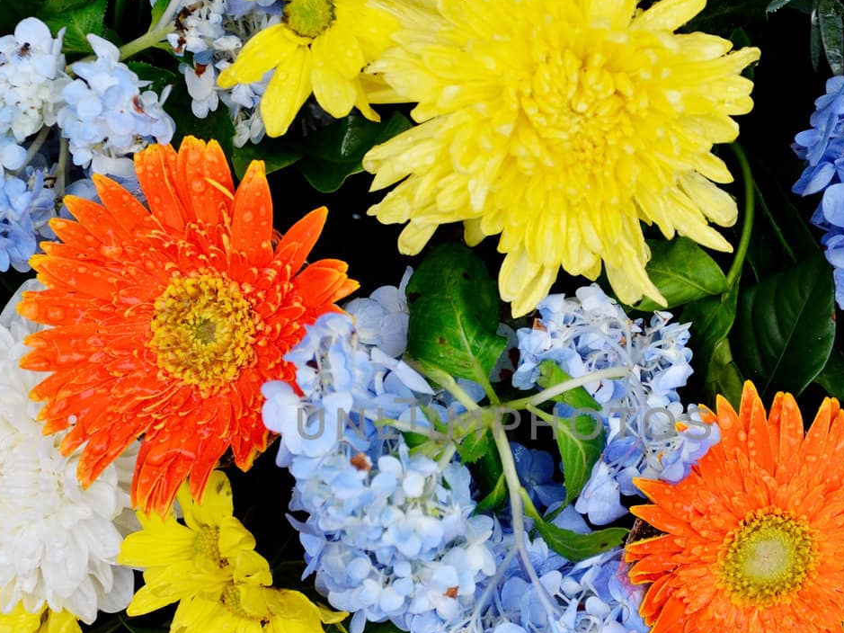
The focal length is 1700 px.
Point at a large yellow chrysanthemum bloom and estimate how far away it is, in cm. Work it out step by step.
Position in the image: (560, 119)
Endpoints: (373, 70), (735, 136)
Span in the image = √((735 − 373)² + (136 − 70)²) = 368 px
Actual span ≈ 10.0 cm
Distance = focal length × actual span ÷ span in the image = 1700 × 10.0 ÷ 368 = 46.2 cm
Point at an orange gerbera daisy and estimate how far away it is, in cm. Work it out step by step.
Position in the image: (172, 317)
Endpoints: (91, 481), (223, 156)
Span in the image = √((223 − 91)² + (481 − 156)²) = 351 px
Actual span ≈ 9.9 cm
Distance = focal length × actual span ÷ span in the image = 1700 × 9.9 ÷ 351 = 47.9 cm
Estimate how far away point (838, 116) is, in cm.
51.1
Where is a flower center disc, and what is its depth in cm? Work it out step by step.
Position in the image: (203, 330)
Endpoints: (194, 274), (212, 387)
Span in the image = √((212 − 194)² + (387 − 274)²) = 114 px
Actual span ≈ 3.3 cm
Distance = focal length × actual span ÷ span in the image = 1700 × 3.3 ÷ 114 = 49.2 cm
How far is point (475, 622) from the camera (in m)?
0.480
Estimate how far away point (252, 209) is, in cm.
46.9
